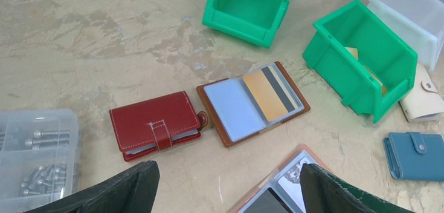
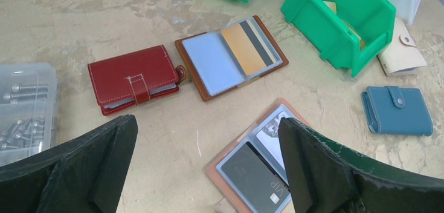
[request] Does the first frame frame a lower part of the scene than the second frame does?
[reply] no
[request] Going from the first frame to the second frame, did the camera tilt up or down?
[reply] down
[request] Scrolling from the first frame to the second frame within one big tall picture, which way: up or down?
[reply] down
